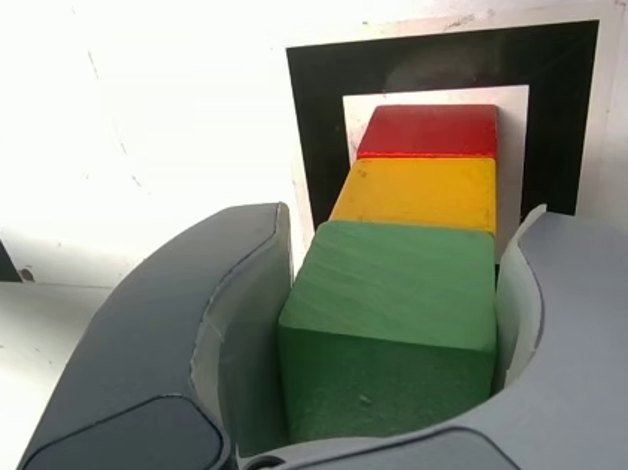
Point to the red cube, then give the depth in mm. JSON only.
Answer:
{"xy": [427, 133], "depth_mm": 182}

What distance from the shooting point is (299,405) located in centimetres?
11.3

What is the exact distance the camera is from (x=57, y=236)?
0.922ft

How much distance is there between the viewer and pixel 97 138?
244 millimetres

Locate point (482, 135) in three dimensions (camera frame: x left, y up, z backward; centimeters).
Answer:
(-5.0, 3.0, -17.9)

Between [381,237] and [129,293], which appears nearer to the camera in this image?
[129,293]

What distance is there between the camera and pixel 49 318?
317 millimetres

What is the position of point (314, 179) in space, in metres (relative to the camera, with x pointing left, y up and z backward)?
(0.000, 0.021, -0.230)

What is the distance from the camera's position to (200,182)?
24.4cm

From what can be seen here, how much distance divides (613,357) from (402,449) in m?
0.03

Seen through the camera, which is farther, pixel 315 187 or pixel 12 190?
pixel 12 190

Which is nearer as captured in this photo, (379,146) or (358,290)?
(358,290)

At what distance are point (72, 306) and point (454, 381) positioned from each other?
0.26 m

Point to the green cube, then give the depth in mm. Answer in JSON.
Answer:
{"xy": [397, 321], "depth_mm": 105}

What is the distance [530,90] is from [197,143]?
12.4 centimetres

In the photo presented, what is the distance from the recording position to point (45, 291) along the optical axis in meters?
0.31

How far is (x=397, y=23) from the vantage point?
192 millimetres

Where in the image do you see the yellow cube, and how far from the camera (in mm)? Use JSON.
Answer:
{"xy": [418, 197], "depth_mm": 152}

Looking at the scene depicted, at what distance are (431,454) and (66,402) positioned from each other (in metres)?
0.05

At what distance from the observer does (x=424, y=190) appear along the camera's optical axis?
15.5cm
